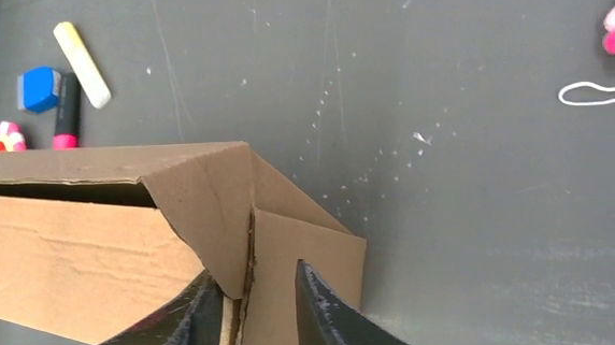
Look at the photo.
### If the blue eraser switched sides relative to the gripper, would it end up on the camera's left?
no

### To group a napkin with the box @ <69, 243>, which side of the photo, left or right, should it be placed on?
left

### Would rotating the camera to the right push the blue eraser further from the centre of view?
yes

